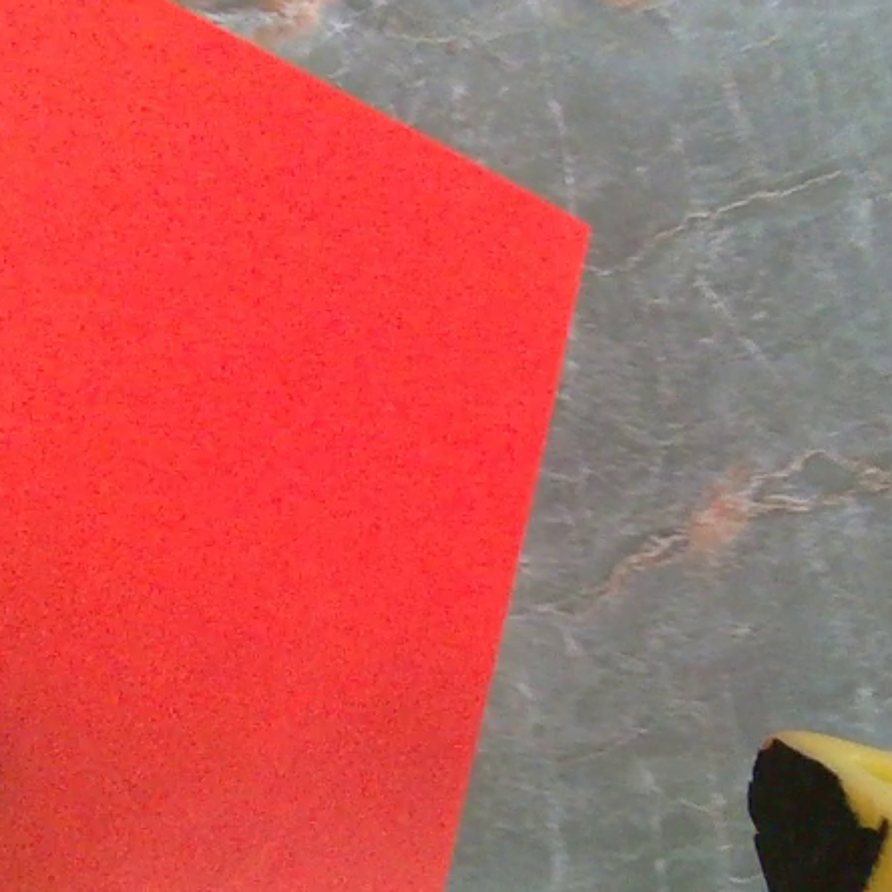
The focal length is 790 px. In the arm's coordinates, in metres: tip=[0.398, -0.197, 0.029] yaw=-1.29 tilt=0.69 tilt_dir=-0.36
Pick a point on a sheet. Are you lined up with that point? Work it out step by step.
Sheet: at (159, 463)
Where the gripper would land if it went straight down: (308, 747)
Offset right in the picture: about -0.020 m
Offset up in the picture: about 0.038 m
Picture right, in the arm's axes = (cos(yaw), sin(yaw)) = (cos(-1.29), sin(-1.29)) = (0.277, -0.961)
Picture up, in the arm's axes = (-sin(yaw), cos(yaw)) = (0.961, 0.277)
Move = offset right * picture right + offset up * picture up = -0.020 * (0.277, -0.961) + 0.038 * (0.961, 0.277) = (0.031, 0.030) m
New position = tip + move = (0.398, -0.197) + (0.031, 0.030) = (0.429, -0.167) m
Distance to move = sqrt(0.031^2 + 0.030^2) = 0.043 m
Lined up (within 0.02 m)? 0.043 >= 0.02, so no
